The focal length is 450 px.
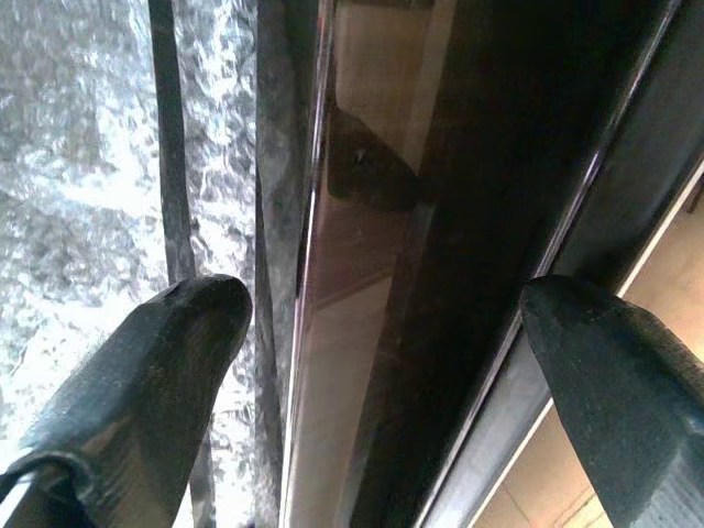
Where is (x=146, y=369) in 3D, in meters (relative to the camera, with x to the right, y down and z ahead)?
(-0.028, 0.015, 0.060)

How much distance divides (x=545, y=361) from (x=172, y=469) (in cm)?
7.0

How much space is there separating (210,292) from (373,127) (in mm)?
43

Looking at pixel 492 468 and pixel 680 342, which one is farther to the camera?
pixel 492 468

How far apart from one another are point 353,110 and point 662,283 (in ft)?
0.297

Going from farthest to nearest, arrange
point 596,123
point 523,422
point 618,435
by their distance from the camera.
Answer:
point 523,422, point 596,123, point 618,435

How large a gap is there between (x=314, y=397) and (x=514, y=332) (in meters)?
0.055

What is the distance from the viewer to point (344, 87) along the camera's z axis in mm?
76

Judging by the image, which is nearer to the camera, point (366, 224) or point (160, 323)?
point (160, 323)

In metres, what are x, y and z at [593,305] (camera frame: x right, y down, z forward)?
(0.043, 0.009, 0.078)

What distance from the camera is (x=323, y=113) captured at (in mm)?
77

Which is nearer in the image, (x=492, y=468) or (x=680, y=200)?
(x=680, y=200)

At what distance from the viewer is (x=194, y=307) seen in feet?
0.248

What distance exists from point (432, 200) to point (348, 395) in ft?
0.200

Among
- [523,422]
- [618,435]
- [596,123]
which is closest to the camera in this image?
[618,435]

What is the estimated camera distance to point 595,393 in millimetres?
72

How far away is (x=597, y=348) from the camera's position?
7.1cm

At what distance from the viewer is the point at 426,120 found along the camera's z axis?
8.6 centimetres

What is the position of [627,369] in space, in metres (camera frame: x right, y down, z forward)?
(0.041, 0.017, 0.065)

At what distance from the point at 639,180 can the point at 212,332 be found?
85mm

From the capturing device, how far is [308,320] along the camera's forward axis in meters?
0.104

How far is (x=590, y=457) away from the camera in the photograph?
0.074 meters

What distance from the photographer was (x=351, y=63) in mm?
74
